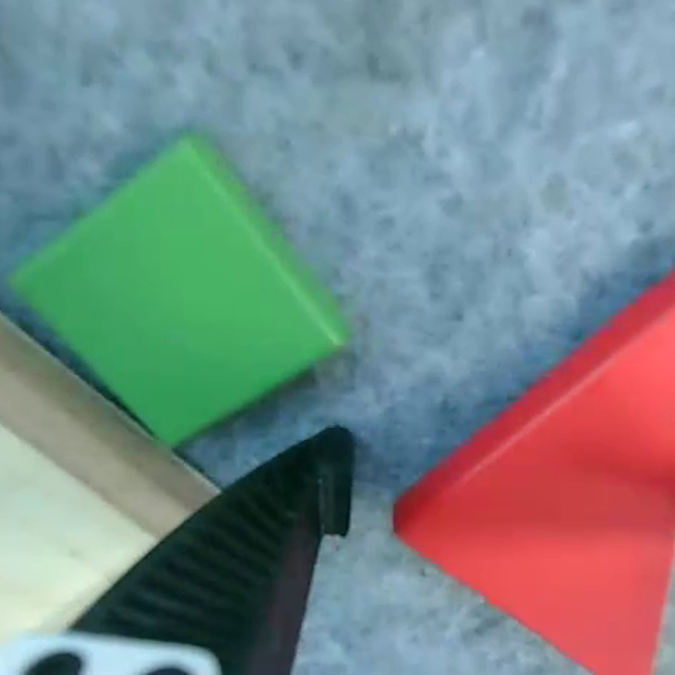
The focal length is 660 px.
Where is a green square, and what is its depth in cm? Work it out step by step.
Pixel: (180, 287)
Endpoints: (102, 203), (257, 397)
Apparent size = sqrt((257 - 102)^2 + (397 - 203)^2) = 248 px
Real size ≈ 3.4 cm
Depth = focal length * real size / apparent size = 660 * 3.4 / 248 = 9.0 cm
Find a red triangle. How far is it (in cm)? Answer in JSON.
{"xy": [578, 500], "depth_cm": 10.7}
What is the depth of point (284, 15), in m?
0.09
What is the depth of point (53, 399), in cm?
10.4
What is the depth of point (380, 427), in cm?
11.4
